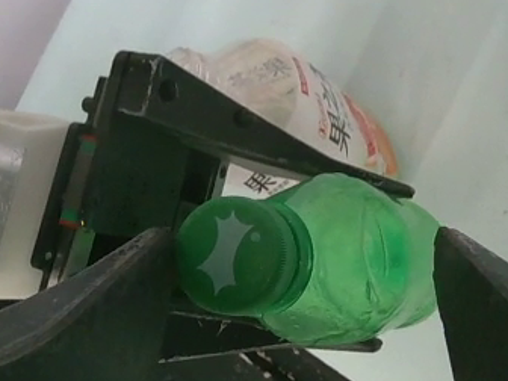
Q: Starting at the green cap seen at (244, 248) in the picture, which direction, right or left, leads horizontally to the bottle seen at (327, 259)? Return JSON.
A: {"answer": "right"}
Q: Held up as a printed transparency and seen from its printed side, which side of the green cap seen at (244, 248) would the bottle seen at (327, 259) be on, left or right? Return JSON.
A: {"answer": "right"}
